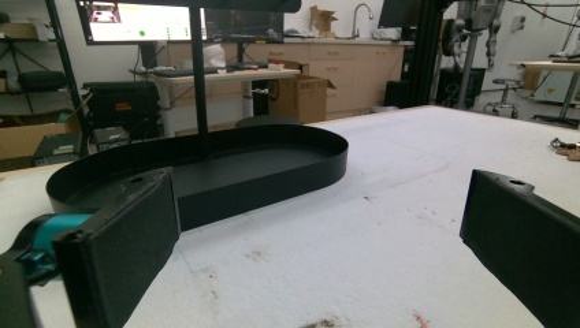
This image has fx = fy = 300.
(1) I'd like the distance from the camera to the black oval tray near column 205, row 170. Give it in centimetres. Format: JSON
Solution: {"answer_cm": 34.9}
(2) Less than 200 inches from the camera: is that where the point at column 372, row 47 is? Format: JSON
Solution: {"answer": true}
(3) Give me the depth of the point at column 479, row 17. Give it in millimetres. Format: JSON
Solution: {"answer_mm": 2813}
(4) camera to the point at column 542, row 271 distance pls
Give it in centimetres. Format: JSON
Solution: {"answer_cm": 6.4}
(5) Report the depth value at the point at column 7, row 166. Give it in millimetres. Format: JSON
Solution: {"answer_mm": 1882}
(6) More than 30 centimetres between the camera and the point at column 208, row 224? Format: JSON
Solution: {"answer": false}
